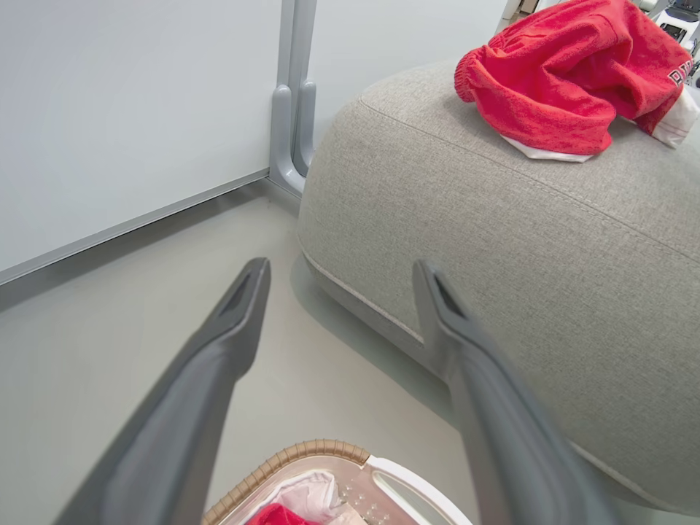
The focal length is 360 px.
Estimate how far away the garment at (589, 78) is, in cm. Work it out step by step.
True size ~ 20.8 cm
Opposite edges: (462, 99), (691, 62)
Apparent size = sqrt((691 - 462)**2 + (99 - 62)**2) = 232 px
Distance from the camera = focal length * true size / apparent size = 360 * 20.8 / 232 = 32.3 cm
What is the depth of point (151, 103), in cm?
45.7
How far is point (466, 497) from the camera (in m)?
0.40
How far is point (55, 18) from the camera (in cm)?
33.4
